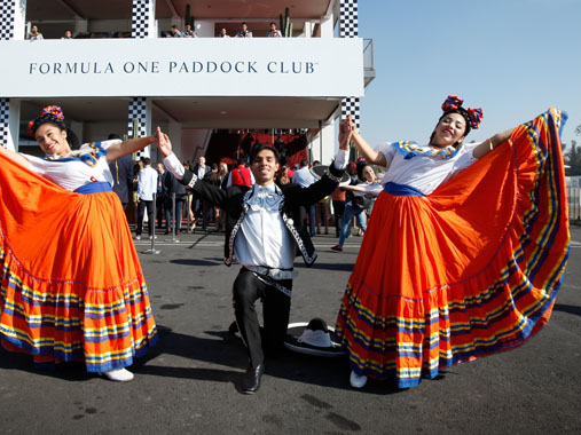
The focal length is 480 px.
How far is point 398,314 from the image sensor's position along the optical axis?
280 centimetres

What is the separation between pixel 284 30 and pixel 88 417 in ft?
54.5

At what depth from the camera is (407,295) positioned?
2.82m

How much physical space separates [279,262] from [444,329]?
3.67 feet

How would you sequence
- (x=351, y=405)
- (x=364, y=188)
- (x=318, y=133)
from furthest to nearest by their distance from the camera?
(x=318, y=133) → (x=364, y=188) → (x=351, y=405)

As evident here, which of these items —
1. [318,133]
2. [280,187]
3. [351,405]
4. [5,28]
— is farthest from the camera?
[318,133]

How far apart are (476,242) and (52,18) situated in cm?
2128

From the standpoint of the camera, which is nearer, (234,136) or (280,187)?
(280,187)

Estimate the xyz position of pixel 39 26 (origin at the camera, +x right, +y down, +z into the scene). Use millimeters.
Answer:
(-10701, -8132, 19713)

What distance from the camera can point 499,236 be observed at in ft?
10.0

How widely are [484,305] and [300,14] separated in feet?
58.2

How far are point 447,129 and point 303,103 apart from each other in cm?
1274

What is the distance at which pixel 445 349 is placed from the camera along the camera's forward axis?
9.51ft

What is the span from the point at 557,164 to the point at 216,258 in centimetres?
577

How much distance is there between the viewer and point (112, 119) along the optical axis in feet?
64.6

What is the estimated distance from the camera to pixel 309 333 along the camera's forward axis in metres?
3.52

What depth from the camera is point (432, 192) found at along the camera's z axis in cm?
319

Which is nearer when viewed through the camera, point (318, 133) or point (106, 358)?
point (106, 358)

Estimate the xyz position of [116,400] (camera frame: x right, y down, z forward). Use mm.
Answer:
(-986, 1033, 2637)

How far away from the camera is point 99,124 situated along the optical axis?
20429mm

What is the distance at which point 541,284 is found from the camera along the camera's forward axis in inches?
116

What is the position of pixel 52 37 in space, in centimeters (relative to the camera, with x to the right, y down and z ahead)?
(-1027, -777, 1994)

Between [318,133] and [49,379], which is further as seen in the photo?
[318,133]
